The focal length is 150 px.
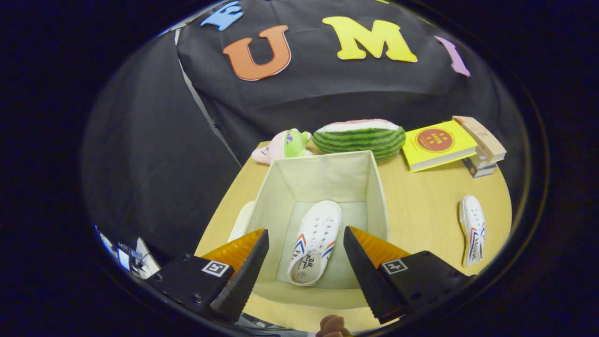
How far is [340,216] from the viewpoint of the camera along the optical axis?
0.293 meters

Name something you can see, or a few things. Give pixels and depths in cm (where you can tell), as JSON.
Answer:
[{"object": "watermelon-slice plush", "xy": [359, 136], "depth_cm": 36.9}, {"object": "yellow book", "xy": [437, 144]}, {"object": "cream fabric storage box", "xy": [380, 196], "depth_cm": 18.6}]

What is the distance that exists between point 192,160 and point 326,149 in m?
0.698

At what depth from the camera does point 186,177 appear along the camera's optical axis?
61.8 centimetres

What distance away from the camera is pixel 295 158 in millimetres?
274

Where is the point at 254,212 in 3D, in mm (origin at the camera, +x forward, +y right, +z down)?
(215, -75, 75)

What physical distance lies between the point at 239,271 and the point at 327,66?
2.241ft

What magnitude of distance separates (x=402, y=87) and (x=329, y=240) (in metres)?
0.674

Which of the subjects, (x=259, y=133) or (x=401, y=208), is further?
(x=259, y=133)

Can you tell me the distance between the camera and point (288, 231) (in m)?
0.328

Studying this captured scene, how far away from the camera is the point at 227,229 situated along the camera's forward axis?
1.248ft

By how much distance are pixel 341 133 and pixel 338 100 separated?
0.917 ft

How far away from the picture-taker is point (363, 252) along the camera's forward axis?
0.093 meters

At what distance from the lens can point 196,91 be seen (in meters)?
0.601

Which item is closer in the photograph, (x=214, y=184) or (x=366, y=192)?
(x=366, y=192)

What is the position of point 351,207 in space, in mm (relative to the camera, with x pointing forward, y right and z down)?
(337, 113, 101)

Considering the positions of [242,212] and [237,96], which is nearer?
[242,212]

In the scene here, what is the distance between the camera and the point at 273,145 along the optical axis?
1.570 feet
